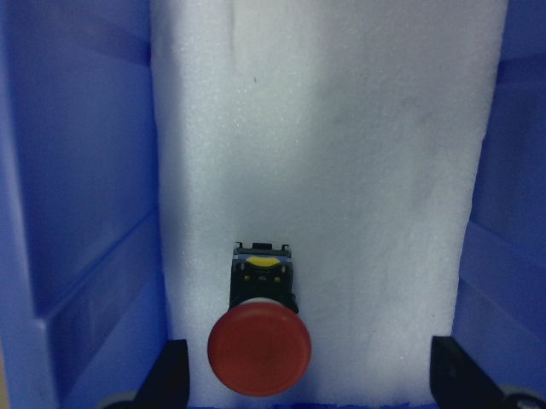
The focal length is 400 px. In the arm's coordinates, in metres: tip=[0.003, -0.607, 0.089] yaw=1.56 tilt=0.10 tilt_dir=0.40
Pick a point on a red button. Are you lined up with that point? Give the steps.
Red button: pixel (258, 349)
Going straight down, the gripper lands at: (306, 347)
Gap right in the image ≈ -0.019 m
Gap up in the image ≈ 0.008 m
Image right, in the arm's axes = (cos(yaw), sin(yaw)) = (cos(1.56), sin(1.56)) = (0.011, 1.000)
Image up, in the arm's axes = (-sin(yaw), cos(yaw)) = (-1.000, 0.011)
Move = gap right × image right + gap up × image up = -0.019 × (0.011, 1.000) + 0.008 × (-1.000, 0.011) = (-0.008, -0.019) m
New position = tip + move = (0.003, -0.607) + (-0.008, -0.019) = (-0.005, -0.626) m
Length of the move = √((-0.008)² + (-0.019)²) = 0.021 m
Lined up (within 0.02 m)? 0.021 ≥ 0.02, so no
